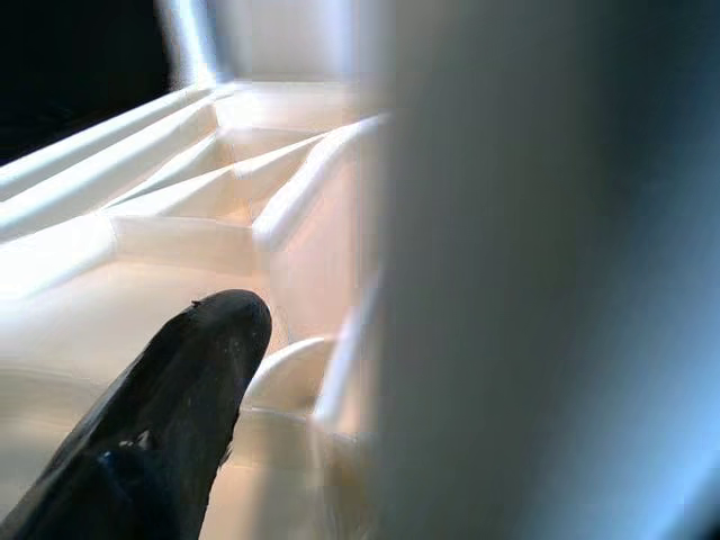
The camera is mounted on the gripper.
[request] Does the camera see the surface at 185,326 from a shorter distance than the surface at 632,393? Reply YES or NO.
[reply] YES.
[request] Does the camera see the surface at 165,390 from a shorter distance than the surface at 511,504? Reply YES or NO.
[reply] YES.
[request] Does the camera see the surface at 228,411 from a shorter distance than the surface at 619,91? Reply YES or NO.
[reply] YES.
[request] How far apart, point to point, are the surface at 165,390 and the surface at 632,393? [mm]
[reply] 97
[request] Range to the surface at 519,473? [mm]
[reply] 101
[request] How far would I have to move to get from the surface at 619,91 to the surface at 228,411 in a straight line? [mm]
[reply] 116
